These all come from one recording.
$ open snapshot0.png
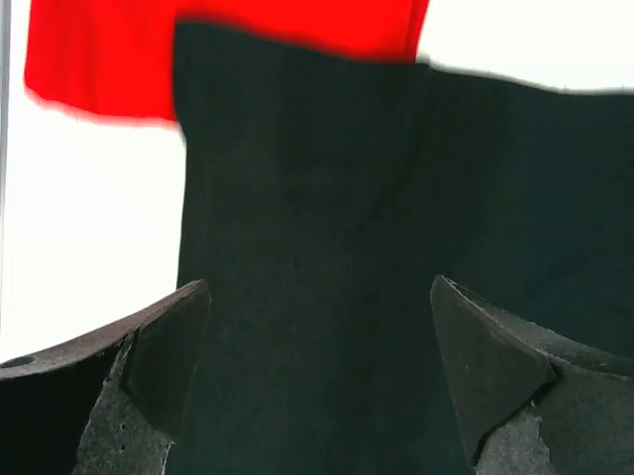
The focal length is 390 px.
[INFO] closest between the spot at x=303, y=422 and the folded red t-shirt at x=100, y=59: the folded red t-shirt at x=100, y=59
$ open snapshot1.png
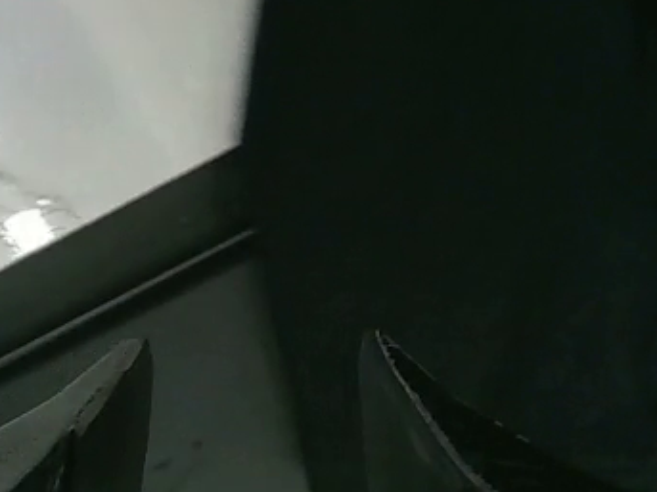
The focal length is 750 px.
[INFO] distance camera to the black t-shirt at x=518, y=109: 26 cm
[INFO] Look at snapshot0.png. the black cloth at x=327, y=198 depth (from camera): 29 cm
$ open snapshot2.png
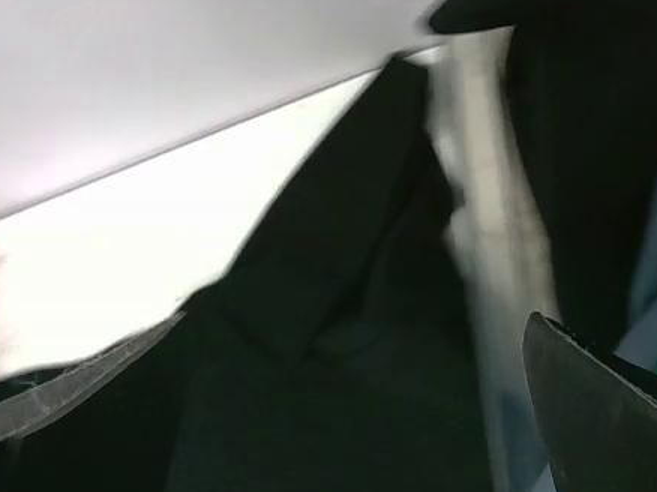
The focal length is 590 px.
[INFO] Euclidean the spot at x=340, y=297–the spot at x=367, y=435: 7 cm
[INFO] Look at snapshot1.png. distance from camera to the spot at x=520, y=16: 25 cm
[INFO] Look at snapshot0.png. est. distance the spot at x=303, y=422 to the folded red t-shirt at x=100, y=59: 33 cm
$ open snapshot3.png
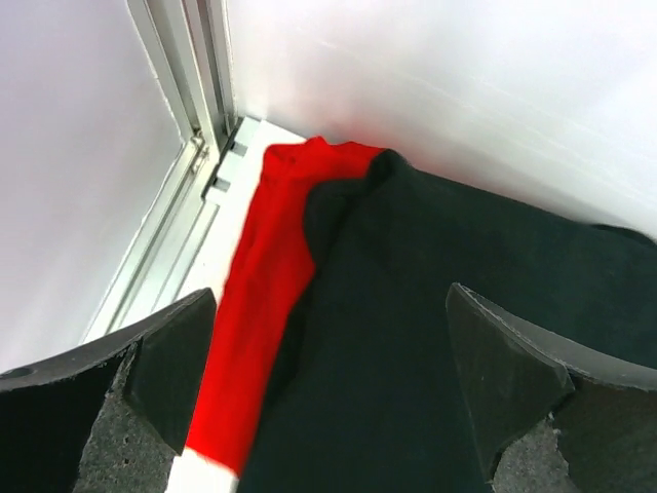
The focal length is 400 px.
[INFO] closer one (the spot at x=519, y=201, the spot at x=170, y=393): the spot at x=170, y=393
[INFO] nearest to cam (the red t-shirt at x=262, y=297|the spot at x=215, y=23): the spot at x=215, y=23
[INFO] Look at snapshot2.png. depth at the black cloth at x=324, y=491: 32 cm
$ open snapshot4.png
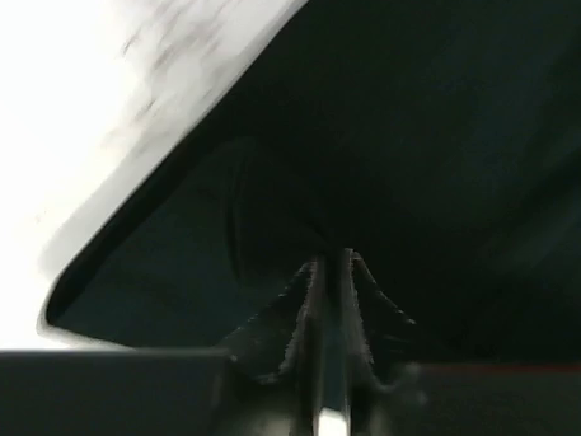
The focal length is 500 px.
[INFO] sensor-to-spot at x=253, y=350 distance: 8 cm
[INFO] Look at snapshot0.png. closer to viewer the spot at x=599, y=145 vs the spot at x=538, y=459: the spot at x=538, y=459
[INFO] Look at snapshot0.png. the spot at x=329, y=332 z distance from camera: 32 cm
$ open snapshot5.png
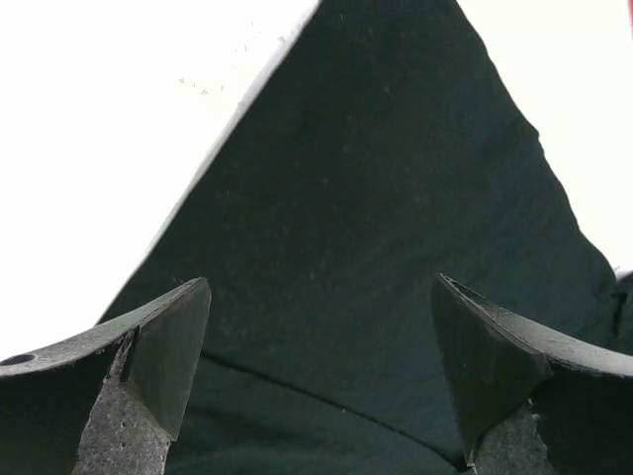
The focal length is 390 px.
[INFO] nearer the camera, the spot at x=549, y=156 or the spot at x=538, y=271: the spot at x=549, y=156
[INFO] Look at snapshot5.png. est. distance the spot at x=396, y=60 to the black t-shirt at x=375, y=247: 11 cm
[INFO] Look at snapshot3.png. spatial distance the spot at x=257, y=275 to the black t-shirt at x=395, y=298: 9 cm
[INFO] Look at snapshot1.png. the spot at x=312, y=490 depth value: 29 cm
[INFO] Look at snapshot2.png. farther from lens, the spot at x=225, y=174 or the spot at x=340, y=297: the spot at x=225, y=174
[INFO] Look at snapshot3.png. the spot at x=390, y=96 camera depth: 21 cm
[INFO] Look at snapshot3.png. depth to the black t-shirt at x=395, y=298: 25 cm
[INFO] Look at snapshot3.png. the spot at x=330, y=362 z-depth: 23 cm
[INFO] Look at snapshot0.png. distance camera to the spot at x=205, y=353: 33 cm
